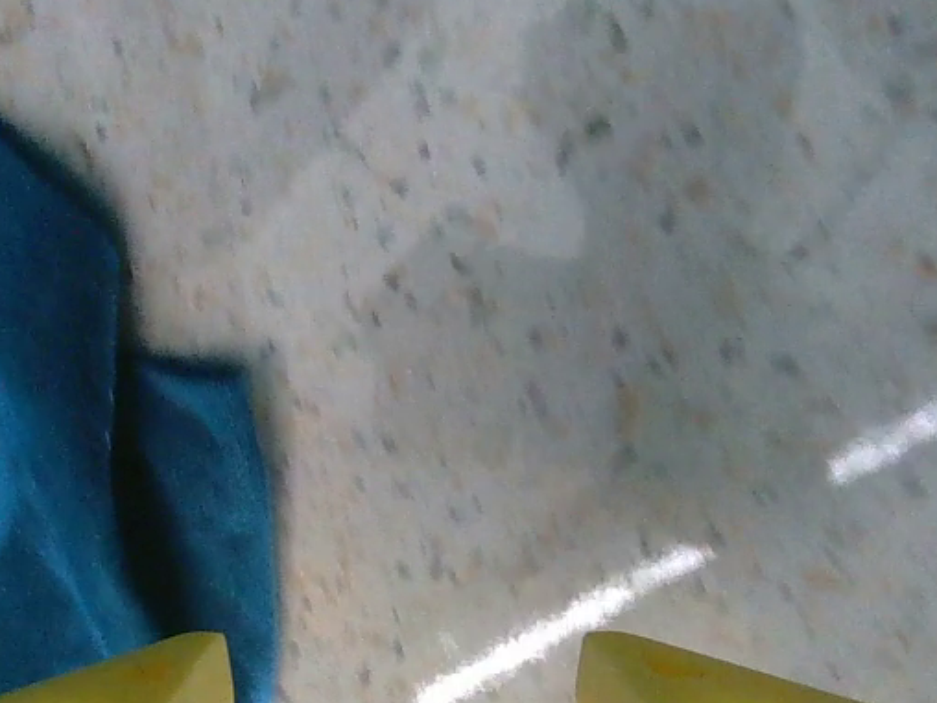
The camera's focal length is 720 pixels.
* **the blue cloth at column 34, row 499 along-axis offset from the gripper tips:** 37 mm
* **gripper lateral delta to the blue cloth:** left 64 mm
